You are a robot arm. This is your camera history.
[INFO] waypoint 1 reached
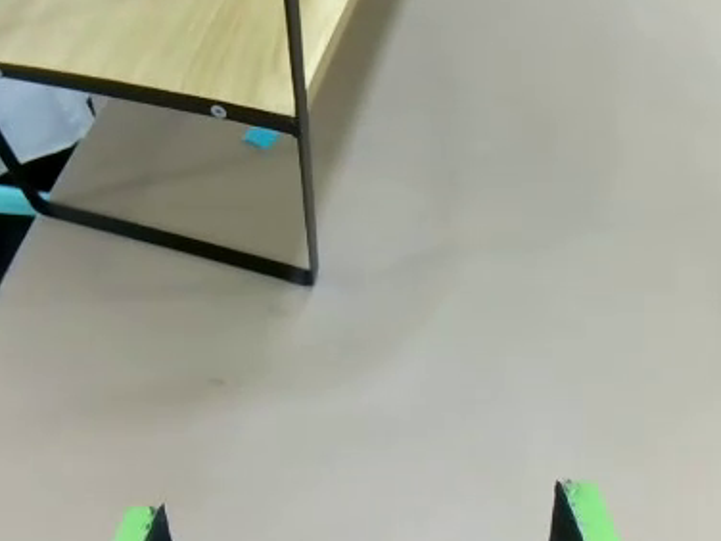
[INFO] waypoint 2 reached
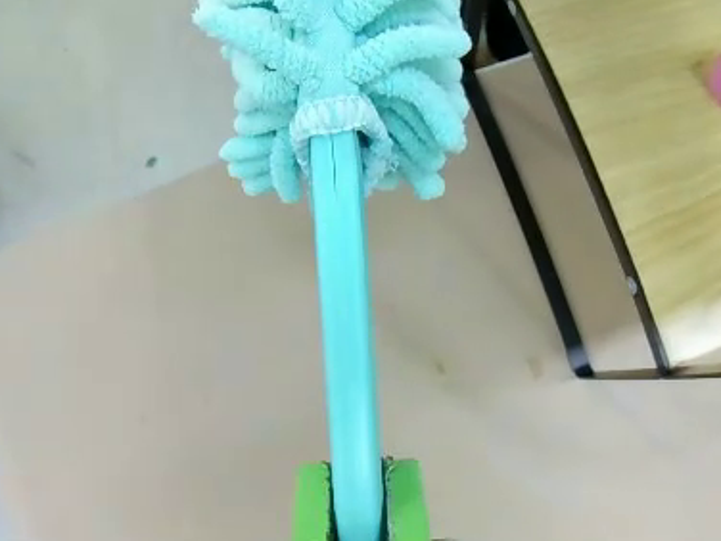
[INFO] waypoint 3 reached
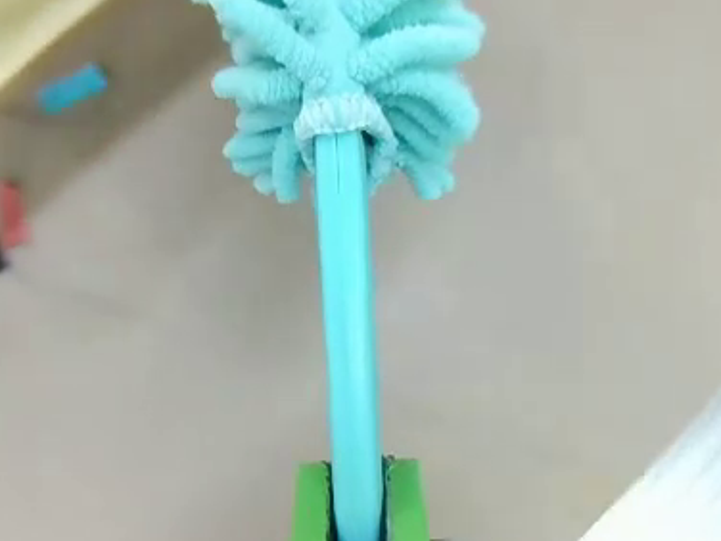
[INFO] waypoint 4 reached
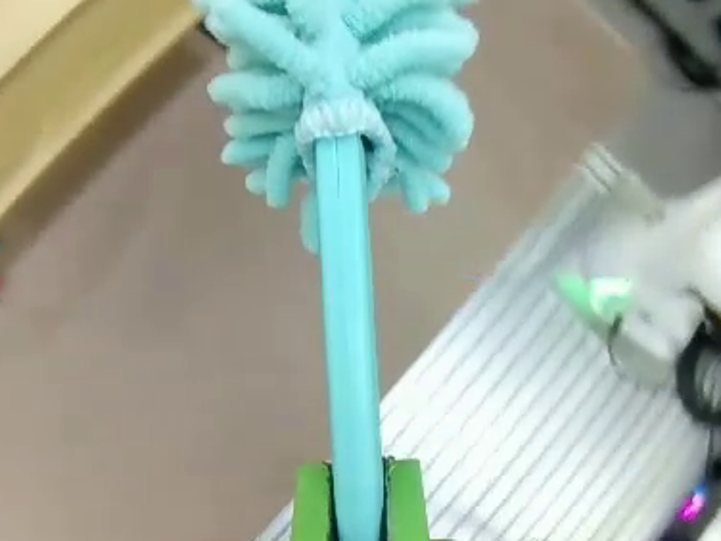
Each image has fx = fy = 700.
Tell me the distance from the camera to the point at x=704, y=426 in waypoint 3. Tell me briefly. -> Roughly 59.2 centimetres.
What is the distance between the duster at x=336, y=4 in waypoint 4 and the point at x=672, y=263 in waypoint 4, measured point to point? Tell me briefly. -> Just about 79.1 centimetres.
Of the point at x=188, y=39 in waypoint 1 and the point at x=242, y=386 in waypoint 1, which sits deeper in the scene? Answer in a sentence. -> The farther one is the point at x=242, y=386 in waypoint 1.
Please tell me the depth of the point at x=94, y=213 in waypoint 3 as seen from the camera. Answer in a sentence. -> It's 43.5 centimetres away.
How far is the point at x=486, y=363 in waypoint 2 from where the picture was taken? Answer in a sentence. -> It's about 41.3 centimetres away.
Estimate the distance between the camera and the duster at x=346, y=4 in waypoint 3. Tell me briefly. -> Roughly 12.0 centimetres from the viewpoint.
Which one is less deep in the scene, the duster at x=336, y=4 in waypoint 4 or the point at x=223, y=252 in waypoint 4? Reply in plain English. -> The duster at x=336, y=4 in waypoint 4, by the look of it.
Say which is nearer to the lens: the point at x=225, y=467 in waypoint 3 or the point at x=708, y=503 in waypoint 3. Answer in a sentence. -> The point at x=225, y=467 in waypoint 3 is closer to the camera.
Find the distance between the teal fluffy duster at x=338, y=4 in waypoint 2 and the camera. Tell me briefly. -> 13.0 centimetres, roughly.
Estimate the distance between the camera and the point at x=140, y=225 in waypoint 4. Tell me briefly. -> Around 74.6 centimetres.
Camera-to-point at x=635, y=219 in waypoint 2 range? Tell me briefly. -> Close to 25.9 centimetres.
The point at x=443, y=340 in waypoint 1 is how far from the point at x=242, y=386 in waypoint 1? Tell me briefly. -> Best guess: 12.3 centimetres.
